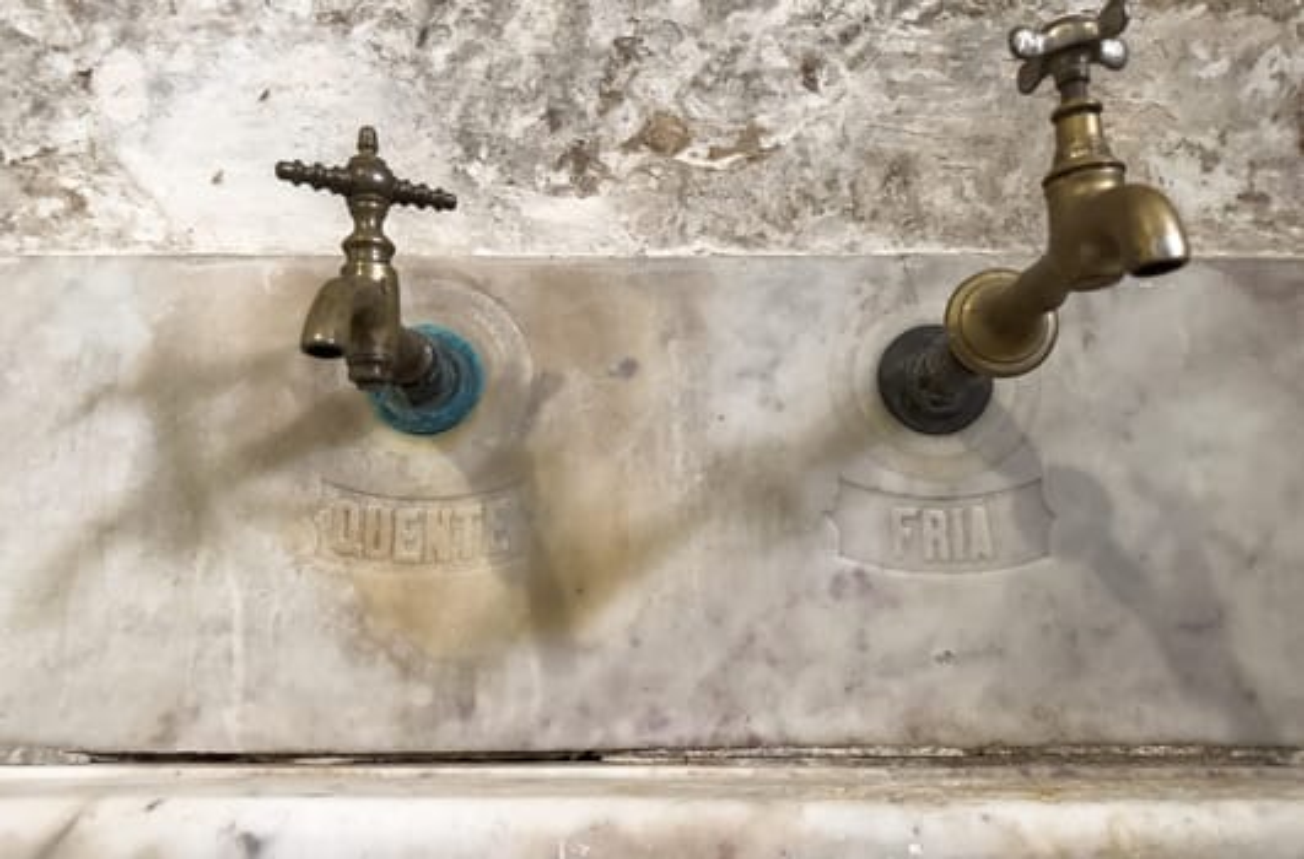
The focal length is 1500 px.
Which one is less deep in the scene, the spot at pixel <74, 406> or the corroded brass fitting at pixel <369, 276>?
corroded brass fitting at pixel <369, 276>
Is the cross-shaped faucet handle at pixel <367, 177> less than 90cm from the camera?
Yes
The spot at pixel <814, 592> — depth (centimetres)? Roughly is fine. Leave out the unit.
70
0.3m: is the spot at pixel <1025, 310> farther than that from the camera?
Yes
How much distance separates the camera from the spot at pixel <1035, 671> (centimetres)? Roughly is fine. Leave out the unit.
69
